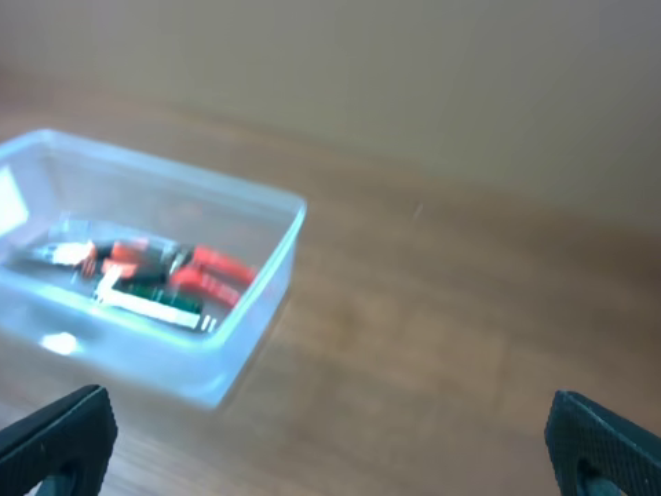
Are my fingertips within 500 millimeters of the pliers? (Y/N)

Y.

